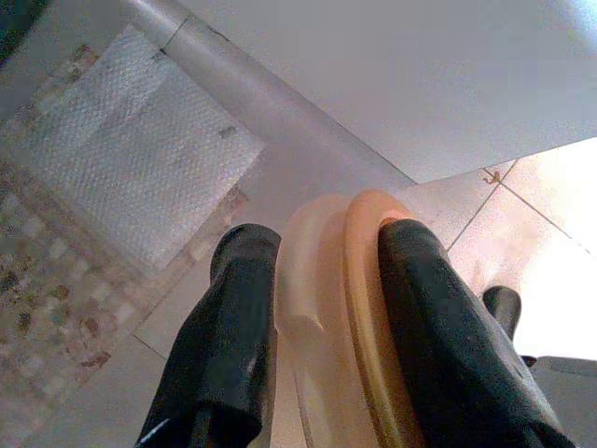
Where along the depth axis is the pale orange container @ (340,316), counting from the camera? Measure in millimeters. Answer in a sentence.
Measured from the camera, the pale orange container @ (340,316) is 68 millimeters away.

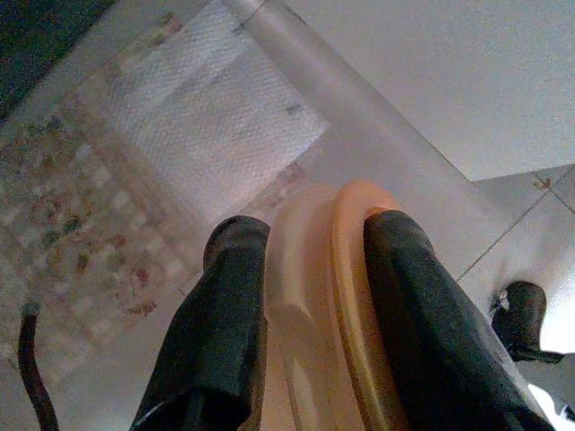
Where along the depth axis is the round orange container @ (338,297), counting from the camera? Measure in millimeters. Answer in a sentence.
Measured from the camera, the round orange container @ (338,297) is 65 millimeters away.

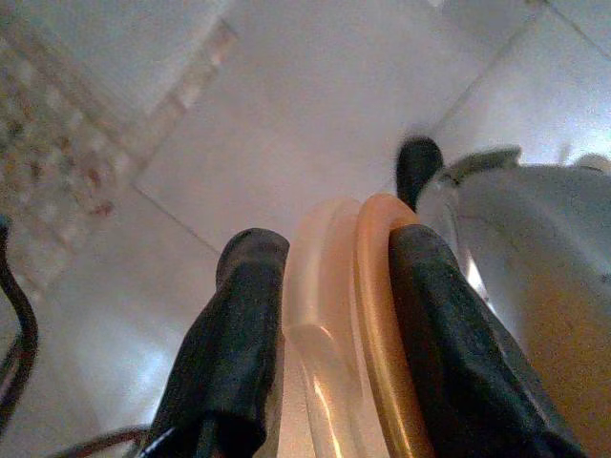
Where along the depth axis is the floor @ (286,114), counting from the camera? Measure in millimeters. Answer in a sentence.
Measured from the camera, the floor @ (286,114) is 573 millimeters away.

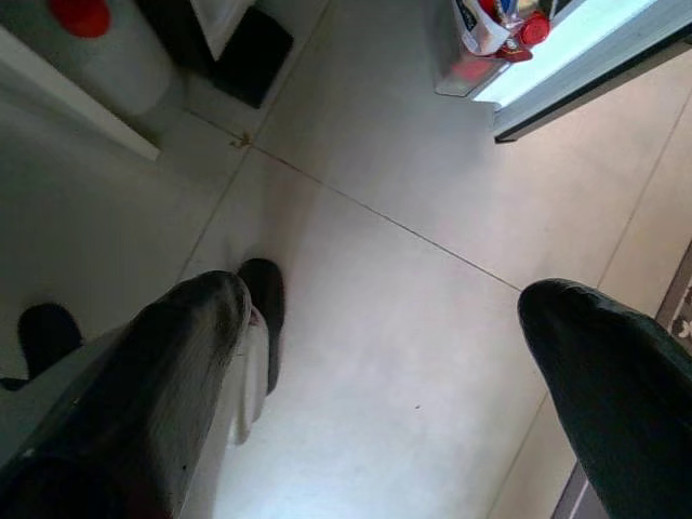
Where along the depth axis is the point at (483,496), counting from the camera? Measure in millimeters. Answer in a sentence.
Measured from the camera, the point at (483,496) is 679 millimeters away.

